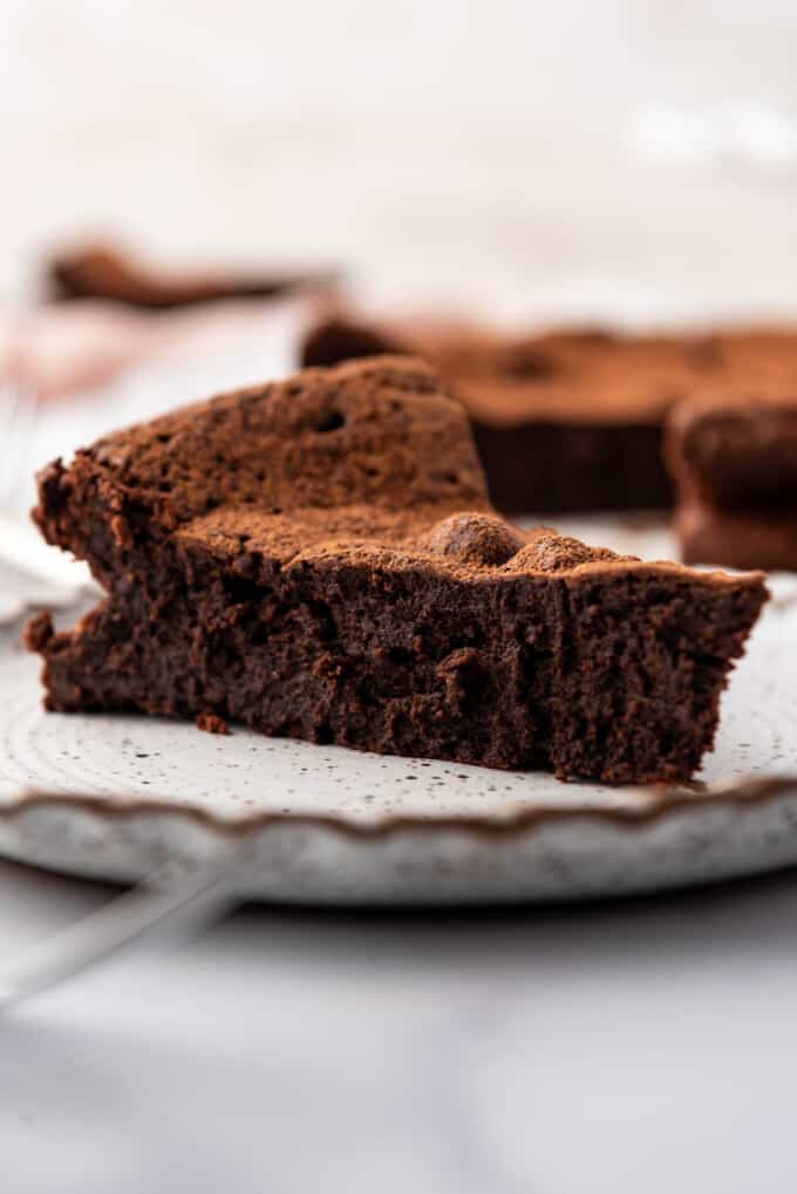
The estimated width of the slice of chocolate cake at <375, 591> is 5.7 cm.
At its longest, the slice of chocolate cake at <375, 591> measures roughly 10.5 cm.
